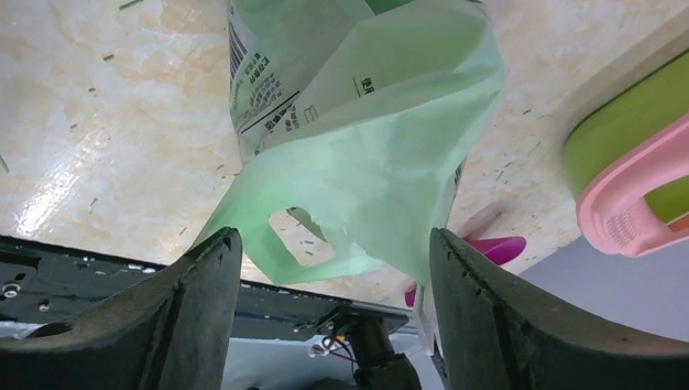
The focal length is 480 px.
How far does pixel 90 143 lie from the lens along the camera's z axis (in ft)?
1.080

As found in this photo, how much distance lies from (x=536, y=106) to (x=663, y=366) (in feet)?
1.561

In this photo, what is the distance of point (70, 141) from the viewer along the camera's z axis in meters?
0.321

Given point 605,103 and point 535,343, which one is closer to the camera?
point 535,343

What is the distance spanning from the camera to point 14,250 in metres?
0.386

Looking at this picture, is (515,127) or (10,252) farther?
(515,127)

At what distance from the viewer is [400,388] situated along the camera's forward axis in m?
0.691

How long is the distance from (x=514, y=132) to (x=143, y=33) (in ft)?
1.234

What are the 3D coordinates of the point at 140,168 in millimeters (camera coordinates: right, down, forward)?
(-158, -21, 363)

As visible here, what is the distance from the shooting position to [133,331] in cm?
7.2

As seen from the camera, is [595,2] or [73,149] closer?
[73,149]

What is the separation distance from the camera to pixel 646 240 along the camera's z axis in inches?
24.42

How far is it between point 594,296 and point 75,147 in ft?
2.848

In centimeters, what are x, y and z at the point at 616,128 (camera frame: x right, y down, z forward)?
(28.1, -6.9, 49.0)

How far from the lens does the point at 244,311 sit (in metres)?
0.619

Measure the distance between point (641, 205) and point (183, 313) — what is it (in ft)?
1.946

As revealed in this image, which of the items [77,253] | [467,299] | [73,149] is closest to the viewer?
[467,299]

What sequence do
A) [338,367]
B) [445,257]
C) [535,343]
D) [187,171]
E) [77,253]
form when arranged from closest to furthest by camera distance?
[535,343]
[445,257]
[187,171]
[77,253]
[338,367]

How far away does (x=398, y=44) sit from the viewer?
0.146 meters

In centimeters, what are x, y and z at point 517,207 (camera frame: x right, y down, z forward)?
(23.7, 1.7, 65.5)

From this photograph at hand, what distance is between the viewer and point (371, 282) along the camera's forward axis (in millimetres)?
687

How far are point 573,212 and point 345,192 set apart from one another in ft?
2.222

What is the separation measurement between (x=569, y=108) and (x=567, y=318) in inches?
18.97
